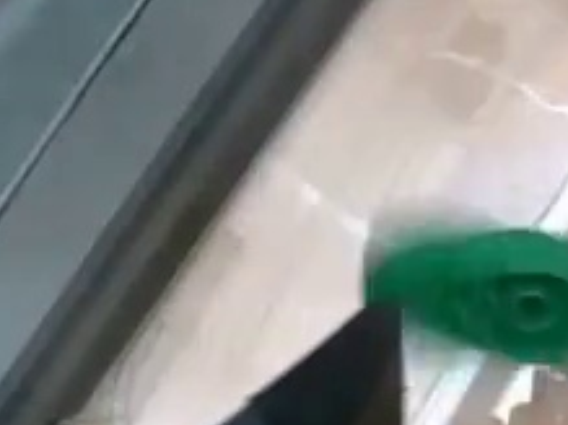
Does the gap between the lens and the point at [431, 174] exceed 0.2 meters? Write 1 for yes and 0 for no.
1

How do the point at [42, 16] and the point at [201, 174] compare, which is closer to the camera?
point at [201, 174]

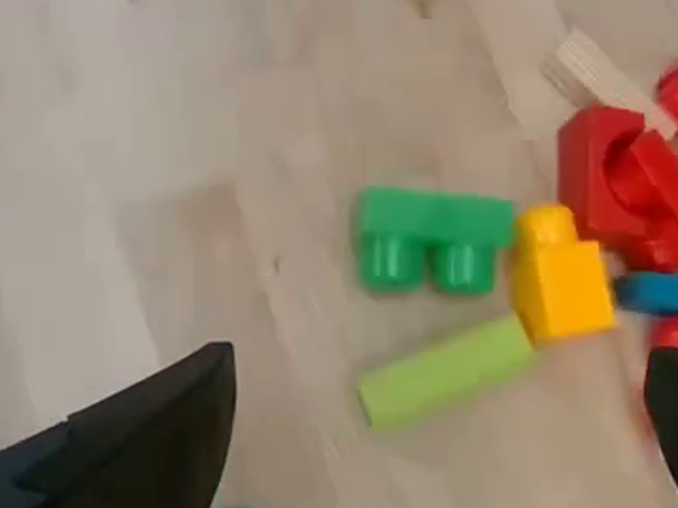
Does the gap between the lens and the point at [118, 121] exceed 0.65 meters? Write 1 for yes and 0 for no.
0

